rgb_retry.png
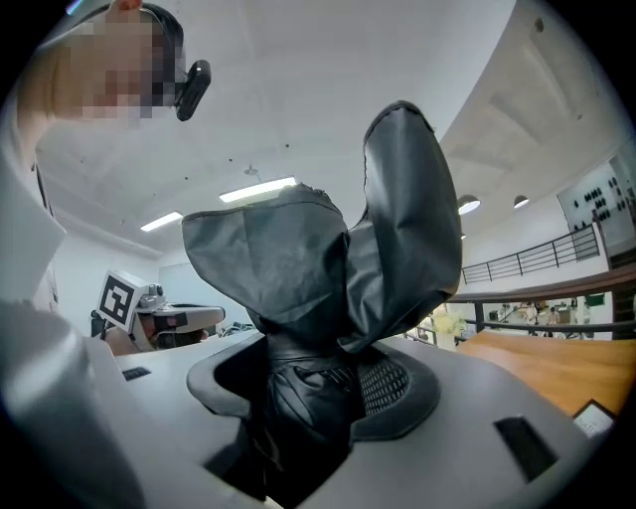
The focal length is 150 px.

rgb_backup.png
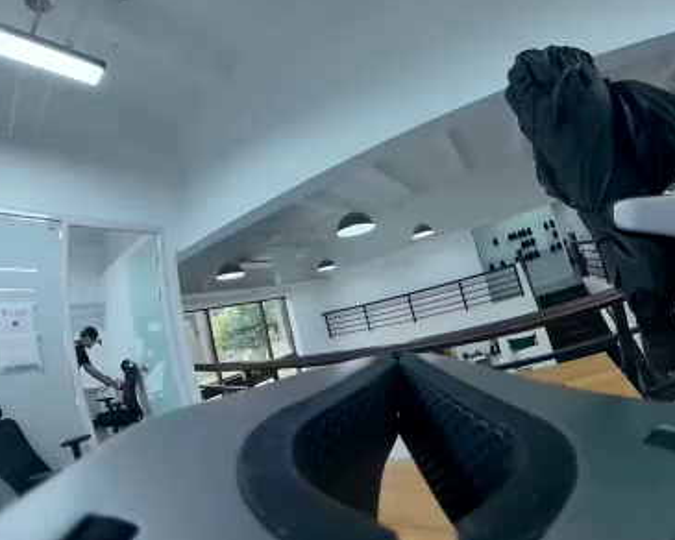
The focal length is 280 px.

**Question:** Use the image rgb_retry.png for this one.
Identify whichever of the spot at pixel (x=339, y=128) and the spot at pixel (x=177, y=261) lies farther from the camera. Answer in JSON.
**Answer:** {"answer": "spot at pixel (x=177, y=261)"}

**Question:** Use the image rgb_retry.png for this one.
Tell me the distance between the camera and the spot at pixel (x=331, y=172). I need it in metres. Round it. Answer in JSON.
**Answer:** {"answer_m": 2.9}

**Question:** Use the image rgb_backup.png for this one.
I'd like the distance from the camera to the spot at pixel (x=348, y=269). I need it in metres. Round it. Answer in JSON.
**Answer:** {"answer_m": 9.2}

